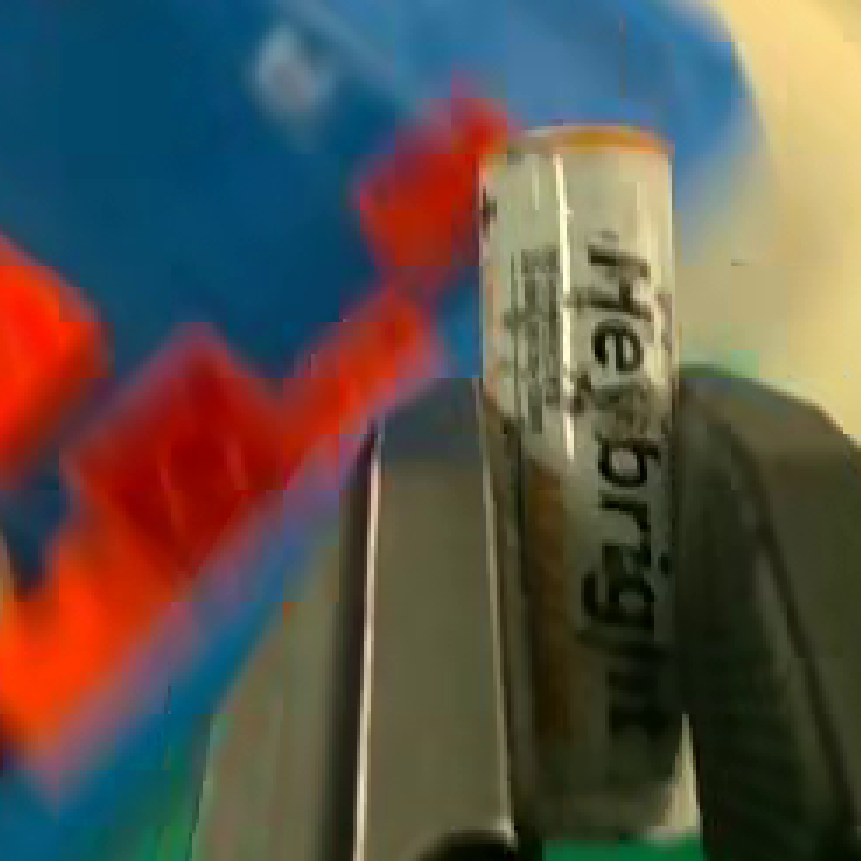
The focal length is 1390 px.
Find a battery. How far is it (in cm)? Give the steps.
Pixel: (579, 201)
Opposite edges: (575, 127), (590, 834)
Apparent size = √((590 - 575)² + (834 - 127)²) = 707 px
True size ≈ 4.8 cm
Distance = focal length × true size / apparent size = 1390 × 4.8 / 707 = 9.4 cm
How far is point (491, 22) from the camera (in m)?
0.254
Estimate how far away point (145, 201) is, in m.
0.234
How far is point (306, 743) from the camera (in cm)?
6.3
